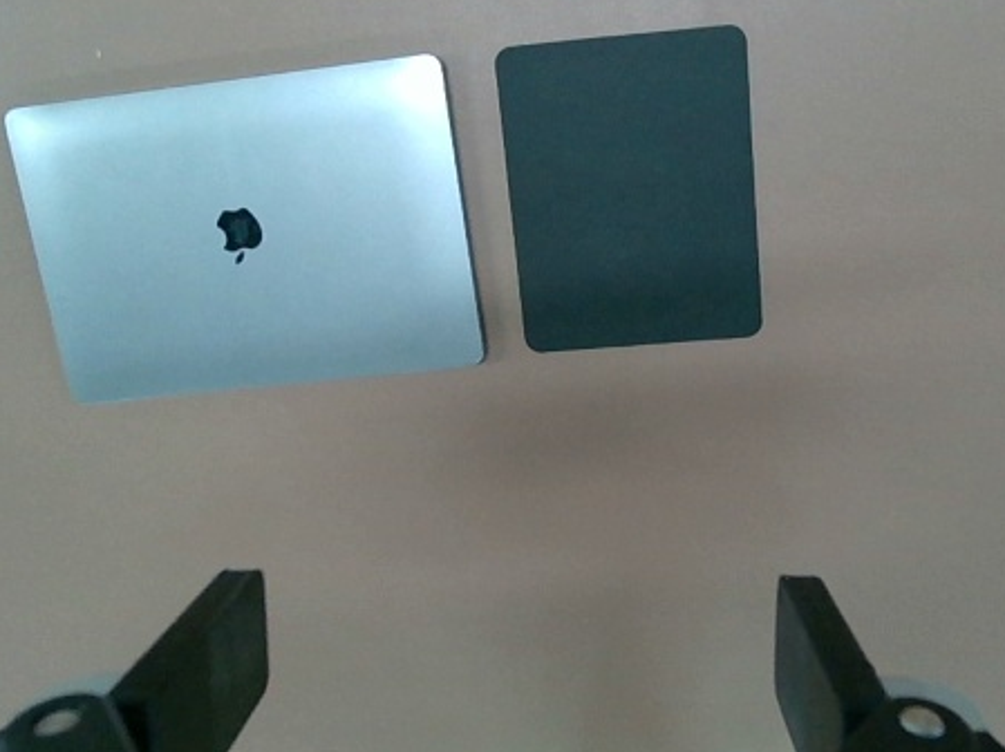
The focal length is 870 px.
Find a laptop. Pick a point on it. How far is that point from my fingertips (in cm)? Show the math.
Where the fingertips would meet: pixel (523, 595), depth ≈ 16.4 cm
Laptop: pixel (245, 233), depth ≈ 59.1 cm
Forward = object depth − fingertip depth = 59.1 − 16.4 = 42.7 cm
Right of the fingertips ≈ -21.7 cm
Down from the fingertips ≈ -8.5 cm
Distance = √(forward² + right² + down²) = √(42.7² + (-21.7)² + (-8.5)²) = 48.6 cm
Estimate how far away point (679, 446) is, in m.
0.615
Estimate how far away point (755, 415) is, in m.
0.607
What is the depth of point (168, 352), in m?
0.613
